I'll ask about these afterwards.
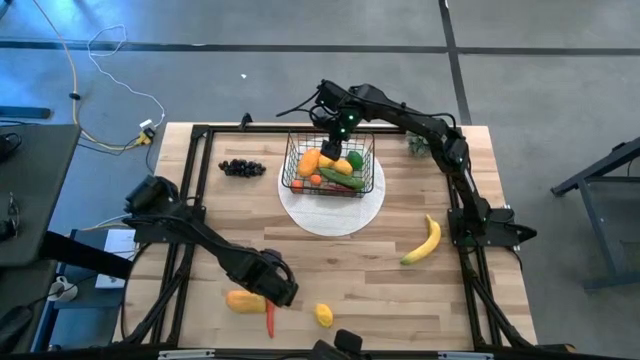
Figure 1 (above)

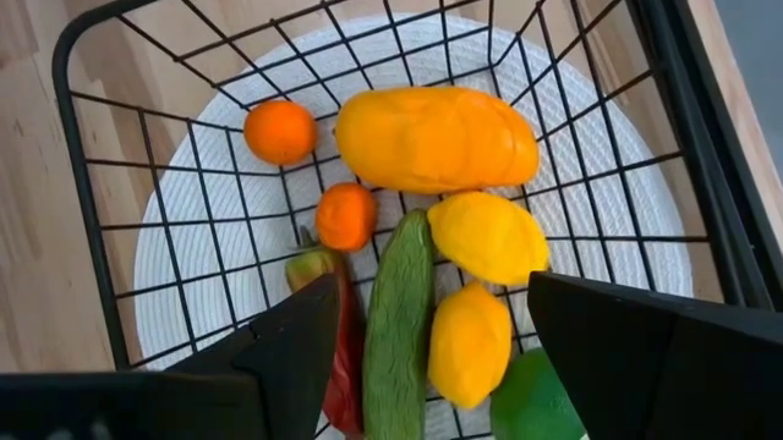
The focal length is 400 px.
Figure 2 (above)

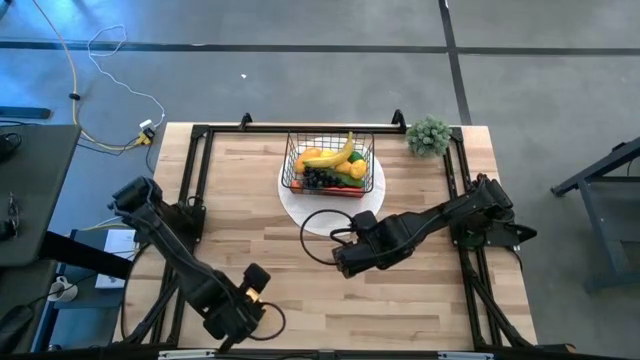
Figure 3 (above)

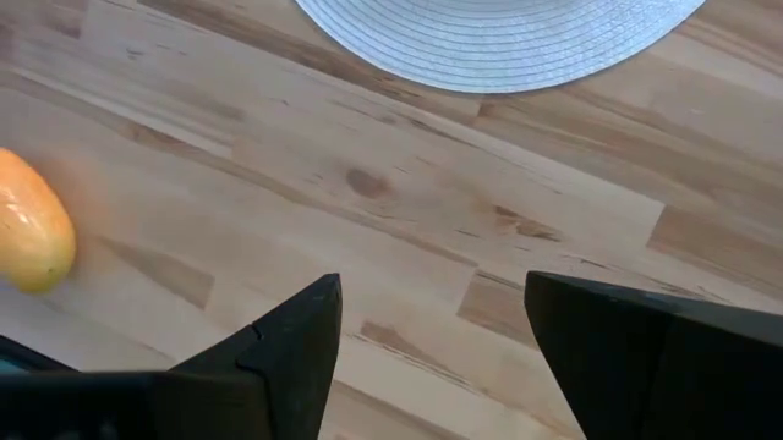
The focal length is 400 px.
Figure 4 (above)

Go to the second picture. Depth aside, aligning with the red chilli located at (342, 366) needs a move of 4.5cm left and 11.0cm down.
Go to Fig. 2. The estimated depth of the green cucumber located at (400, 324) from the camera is 22.7cm.
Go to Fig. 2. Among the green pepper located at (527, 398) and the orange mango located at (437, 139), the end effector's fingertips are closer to the orange mango.
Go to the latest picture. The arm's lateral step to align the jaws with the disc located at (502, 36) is 6.1cm right.
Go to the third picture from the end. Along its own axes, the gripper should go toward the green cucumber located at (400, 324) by 1.0cm left and 7.9cm down.
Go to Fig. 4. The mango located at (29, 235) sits 34.3cm from the gripper's fingertips.
